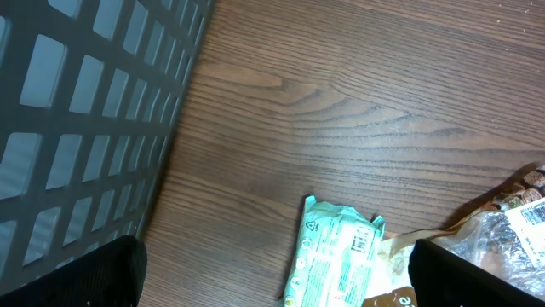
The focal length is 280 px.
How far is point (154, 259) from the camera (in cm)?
29.5
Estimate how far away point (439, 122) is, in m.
0.271
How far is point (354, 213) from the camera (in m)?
0.269
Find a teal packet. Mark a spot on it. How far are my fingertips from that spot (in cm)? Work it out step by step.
Where the fingertips would meet: pixel (270, 252), depth ~ 9.5 cm
Teal packet: pixel (339, 239), depth ~ 25.7 cm
Ahead = object depth - fingertip depth = 25.7 - 9.5 = 16.2 cm
Right of the fingertips ~ 6.2 cm
Down from the fingertips ~ 4.5 cm
Straight-line distance = sqrt(ahead**2 + right**2 + down**2) = sqrt(16.2**2 + 6.2**2 + 4.5**2) = 17.9 cm
